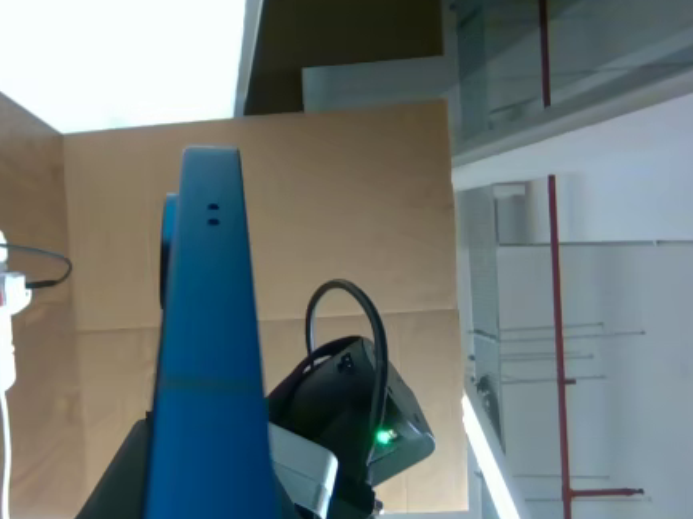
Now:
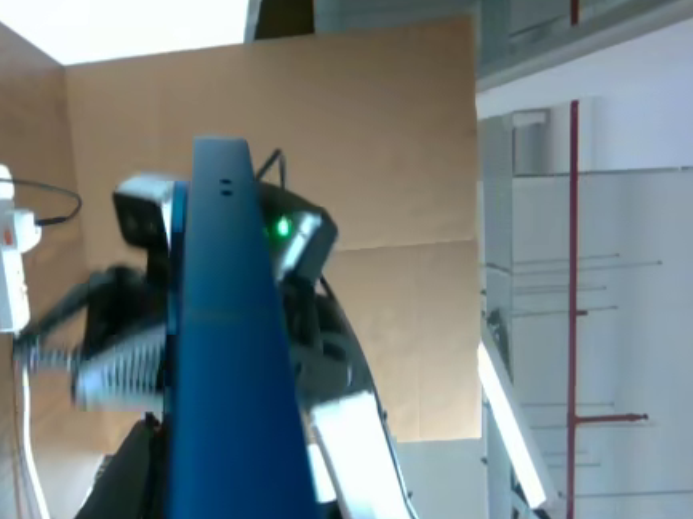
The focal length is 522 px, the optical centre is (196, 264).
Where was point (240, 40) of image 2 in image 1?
[230, 116]
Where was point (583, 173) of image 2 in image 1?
[563, 244]
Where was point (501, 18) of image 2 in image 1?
[479, 97]
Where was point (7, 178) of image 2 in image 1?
[1, 242]
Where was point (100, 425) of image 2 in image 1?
[80, 490]
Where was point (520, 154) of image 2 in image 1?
[503, 224]
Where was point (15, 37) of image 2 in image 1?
[17, 109]
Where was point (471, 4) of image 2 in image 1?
[448, 88]
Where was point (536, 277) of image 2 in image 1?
[523, 345]
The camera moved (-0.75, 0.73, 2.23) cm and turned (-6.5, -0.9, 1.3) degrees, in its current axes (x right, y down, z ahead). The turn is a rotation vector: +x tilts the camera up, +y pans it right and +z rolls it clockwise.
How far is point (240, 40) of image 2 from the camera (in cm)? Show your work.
Match in image 1: (230, 116)
Lens distortion: small
With the camera's turn undone = (230, 116) rotated by (6.5, 0.9, -1.3) degrees = (236, 49)
Disparity in y = 49 − 40 = 9 px, too small to triangulate
Depth ≈ 95.1 cm
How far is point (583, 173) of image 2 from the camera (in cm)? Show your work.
Match in image 1: (563, 244)
Lens distortion: small
With the camera's turn undone = (563, 244) rotated by (6.5, 0.9, -1.3) degrees = (579, 175)
Disparity in x = 579 − 583 = -4 px, too small to triangulate
Depth ≈ 268.4 cm
